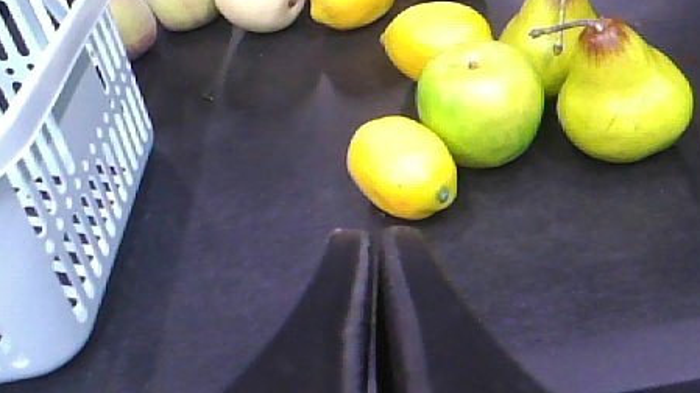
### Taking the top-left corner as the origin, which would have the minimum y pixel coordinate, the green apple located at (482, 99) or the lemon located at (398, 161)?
the green apple

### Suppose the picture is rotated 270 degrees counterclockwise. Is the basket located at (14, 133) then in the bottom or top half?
top

